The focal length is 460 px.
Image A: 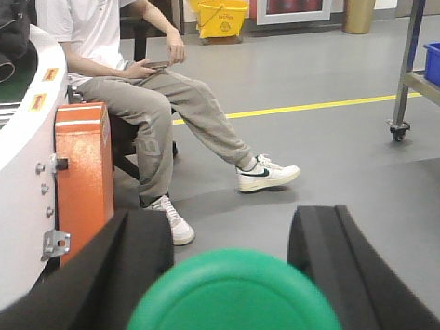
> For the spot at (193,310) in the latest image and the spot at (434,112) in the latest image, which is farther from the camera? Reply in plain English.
Given the spot at (193,310) in the latest image and the spot at (434,112) in the latest image, the farther one from the lens is the spot at (434,112) in the latest image.
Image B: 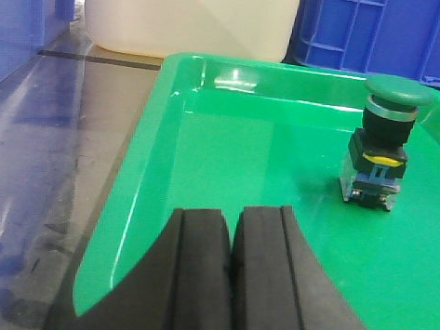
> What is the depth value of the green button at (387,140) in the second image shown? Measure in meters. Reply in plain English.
The camera sees the green button at (387,140) in the second image shown at a depth of 0.26 m.
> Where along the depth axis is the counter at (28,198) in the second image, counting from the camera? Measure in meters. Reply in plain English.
From the lens, the counter at (28,198) in the second image is about 0.25 m away.
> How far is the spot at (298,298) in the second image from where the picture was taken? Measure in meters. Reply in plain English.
The distance from the camera to the spot at (298,298) in the second image is 0.08 m.
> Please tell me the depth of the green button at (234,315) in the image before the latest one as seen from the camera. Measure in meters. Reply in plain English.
In camera coordinates, the green button at (234,315) in the image before the latest one has a depth of 0.08 m.
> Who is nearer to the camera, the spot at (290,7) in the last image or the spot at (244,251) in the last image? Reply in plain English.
Of the spot at (290,7) in the last image and the spot at (244,251) in the last image, the lower depth value goes to the spot at (244,251) in the last image.
